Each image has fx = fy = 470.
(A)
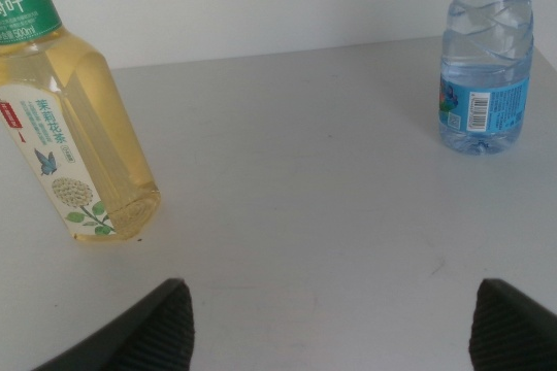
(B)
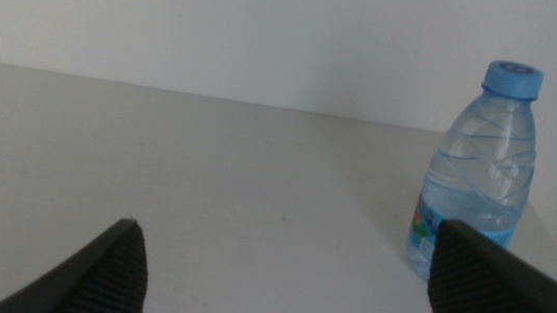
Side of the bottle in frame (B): right.
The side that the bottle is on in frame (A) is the left.
